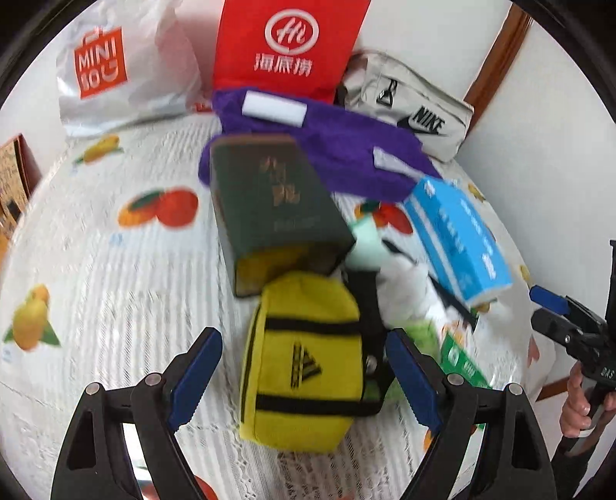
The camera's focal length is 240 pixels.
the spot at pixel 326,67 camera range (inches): 12
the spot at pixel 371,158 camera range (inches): 13
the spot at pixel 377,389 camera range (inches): 5
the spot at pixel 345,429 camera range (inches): 4
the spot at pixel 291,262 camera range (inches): 6
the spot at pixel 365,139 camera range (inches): 14
